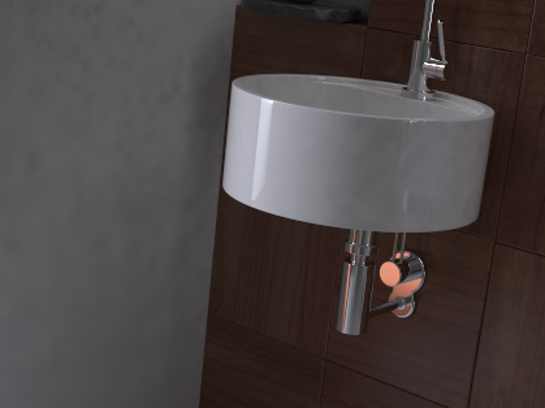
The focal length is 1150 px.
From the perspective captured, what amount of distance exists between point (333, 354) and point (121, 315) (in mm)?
413

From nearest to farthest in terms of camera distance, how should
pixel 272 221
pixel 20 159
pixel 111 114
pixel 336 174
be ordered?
pixel 336 174 < pixel 20 159 < pixel 111 114 < pixel 272 221

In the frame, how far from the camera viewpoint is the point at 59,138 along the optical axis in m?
1.99

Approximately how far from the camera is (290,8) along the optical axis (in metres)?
2.05

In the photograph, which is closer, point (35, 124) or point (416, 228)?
point (416, 228)

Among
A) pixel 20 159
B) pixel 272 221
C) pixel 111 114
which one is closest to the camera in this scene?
pixel 20 159

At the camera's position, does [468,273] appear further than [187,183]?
No

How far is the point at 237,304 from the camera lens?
2344 mm

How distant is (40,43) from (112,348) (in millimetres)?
623

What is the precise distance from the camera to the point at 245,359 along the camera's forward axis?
235 cm

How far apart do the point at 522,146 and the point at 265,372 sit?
0.74 metres

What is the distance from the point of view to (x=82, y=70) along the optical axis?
1.99 meters

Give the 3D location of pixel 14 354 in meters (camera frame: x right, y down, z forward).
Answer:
(-0.45, 0.26, 2.02)

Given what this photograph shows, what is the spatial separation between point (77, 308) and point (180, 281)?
0.27 metres

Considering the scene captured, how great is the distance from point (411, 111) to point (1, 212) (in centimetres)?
70

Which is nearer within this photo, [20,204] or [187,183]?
[20,204]

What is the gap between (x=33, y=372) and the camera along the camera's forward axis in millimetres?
2063

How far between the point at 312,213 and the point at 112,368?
0.72 m

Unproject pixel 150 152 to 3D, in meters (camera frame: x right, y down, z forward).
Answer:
(-0.23, -0.10, 2.16)

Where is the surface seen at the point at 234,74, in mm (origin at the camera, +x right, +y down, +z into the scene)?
(-74, -253, 2276)

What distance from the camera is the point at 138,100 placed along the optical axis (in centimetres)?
211

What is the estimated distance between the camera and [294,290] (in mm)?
2241

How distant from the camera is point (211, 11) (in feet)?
7.23
